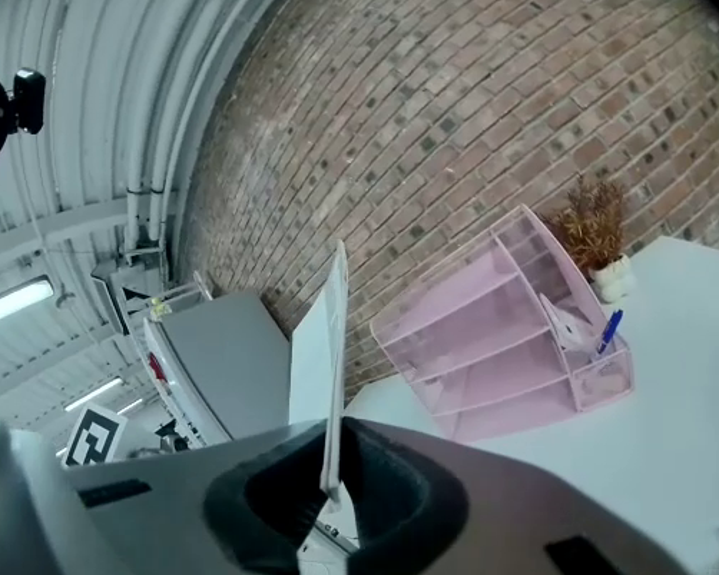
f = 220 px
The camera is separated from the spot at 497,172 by fifty centimetres.
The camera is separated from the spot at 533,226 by forty-nine centimetres.
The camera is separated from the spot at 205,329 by seventy-five centimetres.
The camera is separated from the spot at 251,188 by ninety-four centimetres.
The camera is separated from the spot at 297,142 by seventy-six centimetres.
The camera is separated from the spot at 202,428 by sixty-four centimetres.
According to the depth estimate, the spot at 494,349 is twenty-five centimetres from the camera.
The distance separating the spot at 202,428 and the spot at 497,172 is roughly one hundred thirty-five centimetres.
